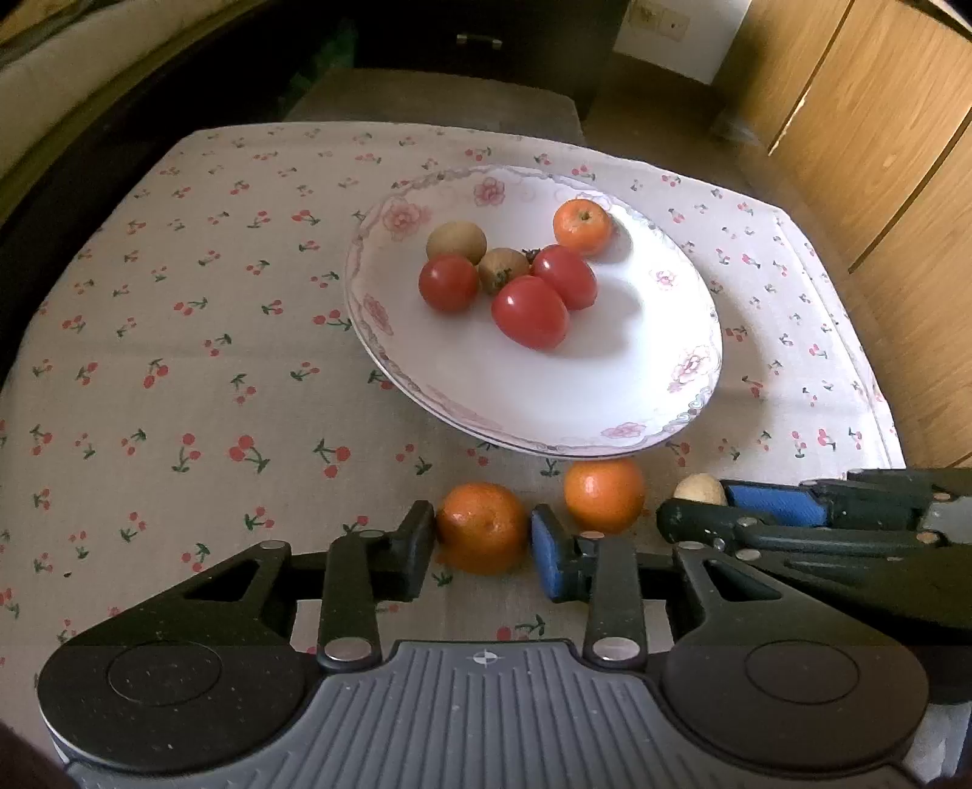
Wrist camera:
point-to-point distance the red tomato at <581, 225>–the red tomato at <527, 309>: 7.7 centimeters
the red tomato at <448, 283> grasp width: 2.7 centimeters
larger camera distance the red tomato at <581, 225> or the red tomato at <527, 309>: The red tomato at <581, 225>
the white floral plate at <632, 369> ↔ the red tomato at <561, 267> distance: 6.2 centimeters
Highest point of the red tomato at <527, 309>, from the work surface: 3.7 centimeters
